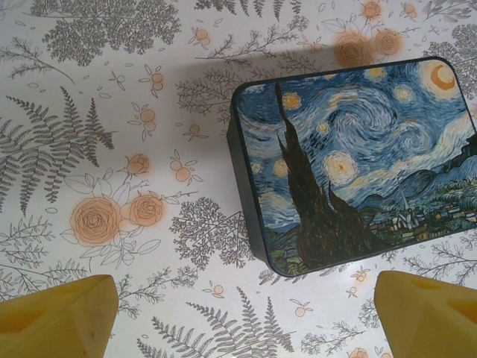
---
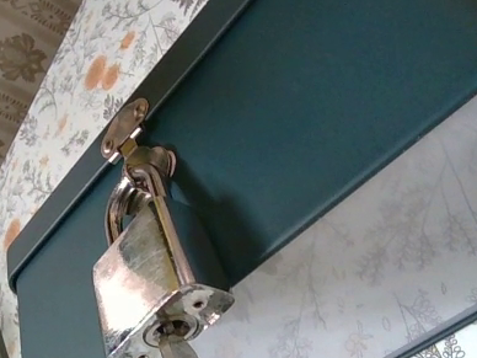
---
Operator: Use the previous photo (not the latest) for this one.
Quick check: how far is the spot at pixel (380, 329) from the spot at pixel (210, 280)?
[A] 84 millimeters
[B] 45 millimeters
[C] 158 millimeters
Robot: C
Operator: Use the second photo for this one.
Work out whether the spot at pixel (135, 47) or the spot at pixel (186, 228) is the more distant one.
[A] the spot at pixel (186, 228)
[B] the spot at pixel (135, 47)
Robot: B
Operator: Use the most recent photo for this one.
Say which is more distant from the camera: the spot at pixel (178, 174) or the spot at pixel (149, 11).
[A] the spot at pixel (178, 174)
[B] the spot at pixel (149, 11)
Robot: B
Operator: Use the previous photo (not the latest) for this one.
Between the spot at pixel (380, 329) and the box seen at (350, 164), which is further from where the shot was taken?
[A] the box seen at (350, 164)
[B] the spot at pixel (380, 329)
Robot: B
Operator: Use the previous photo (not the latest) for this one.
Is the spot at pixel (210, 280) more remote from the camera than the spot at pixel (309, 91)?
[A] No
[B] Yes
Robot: B
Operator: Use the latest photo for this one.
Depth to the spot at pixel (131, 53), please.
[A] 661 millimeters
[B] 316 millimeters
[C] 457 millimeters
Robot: C
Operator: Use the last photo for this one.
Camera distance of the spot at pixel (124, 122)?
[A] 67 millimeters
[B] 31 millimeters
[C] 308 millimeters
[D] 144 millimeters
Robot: D
